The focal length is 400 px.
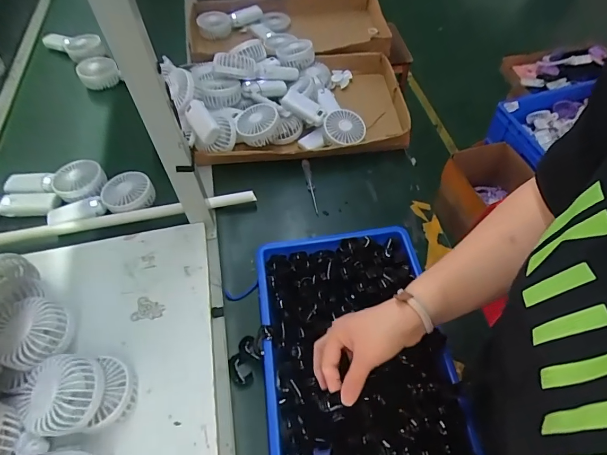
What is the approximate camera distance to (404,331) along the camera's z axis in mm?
412

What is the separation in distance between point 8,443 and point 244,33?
104.1 centimetres

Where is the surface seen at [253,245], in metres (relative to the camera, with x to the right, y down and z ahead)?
(-0.086, 0.031, 0.713)

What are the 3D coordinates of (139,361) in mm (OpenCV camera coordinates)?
(-225, 186, 569)

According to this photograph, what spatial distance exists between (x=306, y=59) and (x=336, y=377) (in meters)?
0.74

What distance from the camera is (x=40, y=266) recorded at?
0.64 metres

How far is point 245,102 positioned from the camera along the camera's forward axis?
2.811ft

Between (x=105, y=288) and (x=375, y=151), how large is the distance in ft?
1.80

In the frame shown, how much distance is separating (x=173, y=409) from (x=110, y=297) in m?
0.20

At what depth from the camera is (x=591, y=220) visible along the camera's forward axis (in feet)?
0.73

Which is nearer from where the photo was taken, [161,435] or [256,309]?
[161,435]

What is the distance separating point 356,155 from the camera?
2.708 feet

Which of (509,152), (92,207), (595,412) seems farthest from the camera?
(509,152)

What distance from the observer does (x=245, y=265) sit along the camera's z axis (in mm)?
695

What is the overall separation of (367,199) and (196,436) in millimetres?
494

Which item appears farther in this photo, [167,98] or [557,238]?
[167,98]

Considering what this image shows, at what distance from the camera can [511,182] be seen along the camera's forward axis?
1560mm

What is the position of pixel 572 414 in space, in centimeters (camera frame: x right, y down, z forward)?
(14.5, 10.1, 20.4)

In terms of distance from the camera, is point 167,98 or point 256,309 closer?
point 167,98

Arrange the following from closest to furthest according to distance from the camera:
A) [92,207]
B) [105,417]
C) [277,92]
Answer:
[105,417] → [92,207] → [277,92]

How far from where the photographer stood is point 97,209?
0.74 metres

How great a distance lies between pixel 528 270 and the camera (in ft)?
0.87

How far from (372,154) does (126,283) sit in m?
0.52
